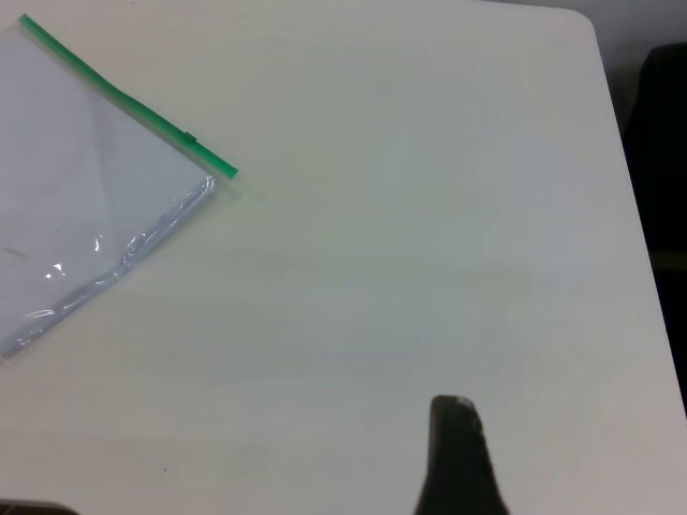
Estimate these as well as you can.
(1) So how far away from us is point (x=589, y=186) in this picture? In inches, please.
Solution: Approximately 23.7 inches.
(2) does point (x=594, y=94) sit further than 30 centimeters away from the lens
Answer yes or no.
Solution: Yes.
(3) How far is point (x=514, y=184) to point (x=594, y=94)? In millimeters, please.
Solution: Approximately 152 millimeters.
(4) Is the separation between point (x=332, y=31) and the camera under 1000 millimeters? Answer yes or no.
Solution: Yes.
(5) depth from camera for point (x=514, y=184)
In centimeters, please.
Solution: Approximately 59.8 centimeters.
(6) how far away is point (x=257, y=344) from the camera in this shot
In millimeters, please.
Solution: Approximately 500 millimeters.
